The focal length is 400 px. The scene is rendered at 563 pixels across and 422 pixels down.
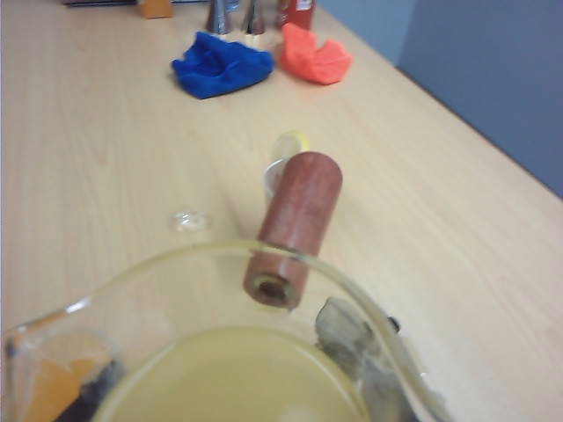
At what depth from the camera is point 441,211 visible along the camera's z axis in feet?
1.72

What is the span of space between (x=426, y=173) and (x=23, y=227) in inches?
20.28

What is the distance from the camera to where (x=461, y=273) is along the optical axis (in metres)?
0.45

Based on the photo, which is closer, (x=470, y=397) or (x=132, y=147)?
(x=470, y=397)

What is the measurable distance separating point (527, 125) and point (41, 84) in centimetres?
182.5

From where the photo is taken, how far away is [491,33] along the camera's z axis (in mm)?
1844

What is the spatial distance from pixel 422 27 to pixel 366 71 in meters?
1.77

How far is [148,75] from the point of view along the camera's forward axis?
2.337ft

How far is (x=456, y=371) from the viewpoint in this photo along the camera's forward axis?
36.7cm

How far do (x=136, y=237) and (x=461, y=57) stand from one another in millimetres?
2087

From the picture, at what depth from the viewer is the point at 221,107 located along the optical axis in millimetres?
659

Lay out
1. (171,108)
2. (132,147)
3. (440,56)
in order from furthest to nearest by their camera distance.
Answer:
(440,56)
(171,108)
(132,147)

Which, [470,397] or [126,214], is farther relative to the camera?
[126,214]

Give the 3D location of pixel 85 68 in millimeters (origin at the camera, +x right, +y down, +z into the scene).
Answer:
(-354, -250, 709)

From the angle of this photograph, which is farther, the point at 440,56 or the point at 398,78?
the point at 440,56

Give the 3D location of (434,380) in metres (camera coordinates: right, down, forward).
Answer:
(0.132, 0.152, 0.359)

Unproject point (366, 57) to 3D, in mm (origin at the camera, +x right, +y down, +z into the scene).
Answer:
(172, -328, 864)

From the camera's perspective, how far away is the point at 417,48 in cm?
236.7

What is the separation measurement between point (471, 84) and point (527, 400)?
1.97 metres

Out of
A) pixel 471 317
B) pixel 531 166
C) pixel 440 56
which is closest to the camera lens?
pixel 471 317

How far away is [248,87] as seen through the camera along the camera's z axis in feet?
2.35

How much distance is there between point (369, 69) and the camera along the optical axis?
0.82 meters

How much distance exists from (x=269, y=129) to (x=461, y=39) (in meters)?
1.83
